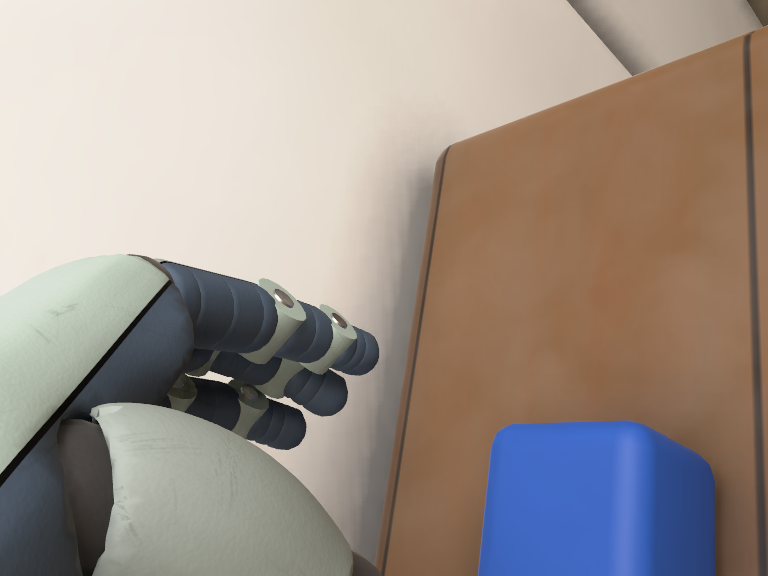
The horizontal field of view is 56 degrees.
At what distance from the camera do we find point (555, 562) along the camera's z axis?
182 mm

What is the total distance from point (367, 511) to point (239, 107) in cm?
18.1

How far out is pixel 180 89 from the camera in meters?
0.28

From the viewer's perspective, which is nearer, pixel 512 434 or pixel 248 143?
pixel 512 434

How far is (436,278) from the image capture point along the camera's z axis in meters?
0.33

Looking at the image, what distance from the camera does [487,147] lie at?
336mm

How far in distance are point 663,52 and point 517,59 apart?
0.844ft

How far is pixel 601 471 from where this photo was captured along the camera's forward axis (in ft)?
0.60

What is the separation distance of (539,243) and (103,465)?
0.24 metres

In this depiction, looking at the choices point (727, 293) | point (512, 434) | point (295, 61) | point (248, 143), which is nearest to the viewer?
point (512, 434)

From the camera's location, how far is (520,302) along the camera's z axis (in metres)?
0.29

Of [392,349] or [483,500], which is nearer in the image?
[483,500]

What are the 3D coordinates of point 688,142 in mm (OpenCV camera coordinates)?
(109, -52, 261)

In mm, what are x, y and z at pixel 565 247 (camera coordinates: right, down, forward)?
(70, -16, 282)

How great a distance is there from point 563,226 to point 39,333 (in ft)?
0.76

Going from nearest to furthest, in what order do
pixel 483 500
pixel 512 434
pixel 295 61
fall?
pixel 512 434, pixel 483 500, pixel 295 61

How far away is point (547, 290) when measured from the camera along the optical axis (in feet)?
0.92

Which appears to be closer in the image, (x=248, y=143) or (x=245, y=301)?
(x=245, y=301)

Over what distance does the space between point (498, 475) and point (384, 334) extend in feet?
0.47

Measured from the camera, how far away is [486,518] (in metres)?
0.20

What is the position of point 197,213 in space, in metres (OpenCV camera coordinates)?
(-0.071, -0.029, 0.279)

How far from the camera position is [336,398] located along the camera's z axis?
0.18 meters

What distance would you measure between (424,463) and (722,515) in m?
0.12
